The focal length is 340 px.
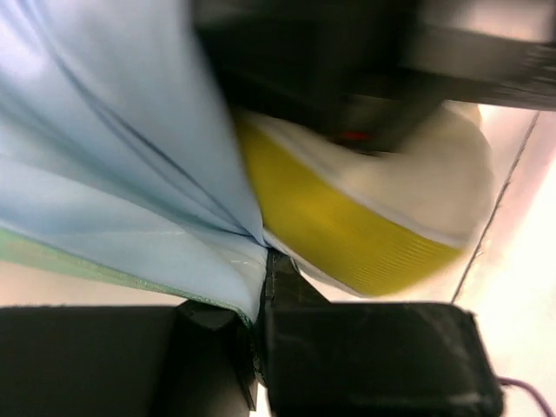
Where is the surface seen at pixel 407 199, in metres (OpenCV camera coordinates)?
(0.043, -0.005, 0.114)

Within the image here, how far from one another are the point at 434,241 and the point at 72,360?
0.113 metres

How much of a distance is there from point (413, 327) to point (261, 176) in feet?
0.290

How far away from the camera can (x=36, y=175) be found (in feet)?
0.387

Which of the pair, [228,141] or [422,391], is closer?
[422,391]

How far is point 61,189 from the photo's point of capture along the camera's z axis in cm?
12.0

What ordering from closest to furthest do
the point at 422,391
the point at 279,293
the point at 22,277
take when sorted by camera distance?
the point at 422,391
the point at 279,293
the point at 22,277

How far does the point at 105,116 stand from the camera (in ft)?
0.351

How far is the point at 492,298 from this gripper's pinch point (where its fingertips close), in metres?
0.410

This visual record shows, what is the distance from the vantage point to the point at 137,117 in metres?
0.106

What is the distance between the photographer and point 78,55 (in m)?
0.102

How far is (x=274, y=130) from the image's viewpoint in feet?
0.368

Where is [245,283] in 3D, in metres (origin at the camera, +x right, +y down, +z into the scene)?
(-0.010, 0.021, 0.100)

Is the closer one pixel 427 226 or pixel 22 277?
pixel 427 226

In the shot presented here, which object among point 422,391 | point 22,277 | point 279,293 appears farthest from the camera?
point 22,277

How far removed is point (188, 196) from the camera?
11.6 cm

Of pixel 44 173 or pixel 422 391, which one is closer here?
pixel 422 391

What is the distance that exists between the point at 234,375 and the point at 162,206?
0.065 metres

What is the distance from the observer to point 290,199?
0.115m

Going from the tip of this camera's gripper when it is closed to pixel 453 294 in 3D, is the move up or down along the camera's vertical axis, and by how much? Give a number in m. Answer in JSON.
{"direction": "down", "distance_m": 0.083}

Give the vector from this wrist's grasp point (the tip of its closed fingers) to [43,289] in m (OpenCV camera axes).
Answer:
(-0.179, 0.043, 0.111)

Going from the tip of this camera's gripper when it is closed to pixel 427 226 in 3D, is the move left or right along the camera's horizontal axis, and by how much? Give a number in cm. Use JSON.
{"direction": "right", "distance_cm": 5.6}

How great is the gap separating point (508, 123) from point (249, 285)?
47.7 cm

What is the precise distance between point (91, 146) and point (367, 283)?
107 mm

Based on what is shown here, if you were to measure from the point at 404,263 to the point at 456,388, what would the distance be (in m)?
0.095

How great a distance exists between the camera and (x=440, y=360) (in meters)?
0.030

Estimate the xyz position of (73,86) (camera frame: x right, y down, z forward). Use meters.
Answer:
(-0.064, -0.039, 0.104)
